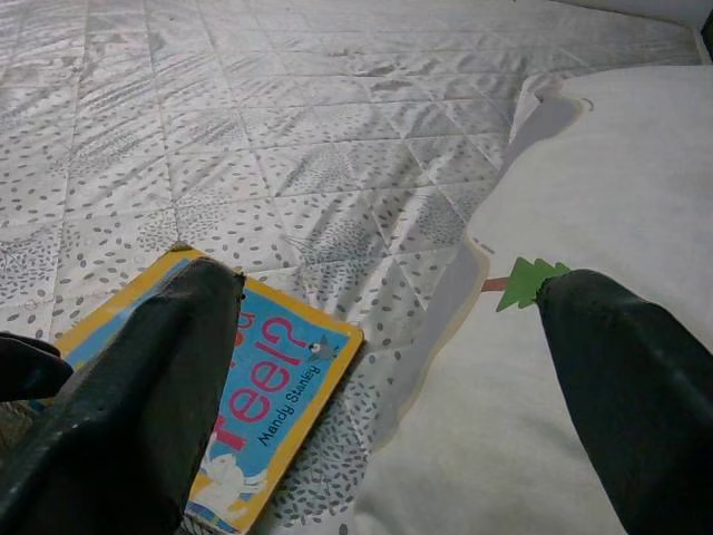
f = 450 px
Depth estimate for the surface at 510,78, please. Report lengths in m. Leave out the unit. 0.742
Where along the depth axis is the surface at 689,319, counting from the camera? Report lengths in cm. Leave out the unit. 18.8
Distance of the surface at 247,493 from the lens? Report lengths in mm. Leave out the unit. 261
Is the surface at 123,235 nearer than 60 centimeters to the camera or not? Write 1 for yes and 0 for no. 1
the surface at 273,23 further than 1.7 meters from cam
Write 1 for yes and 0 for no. 0
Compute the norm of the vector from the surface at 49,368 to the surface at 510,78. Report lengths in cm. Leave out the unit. 75.2
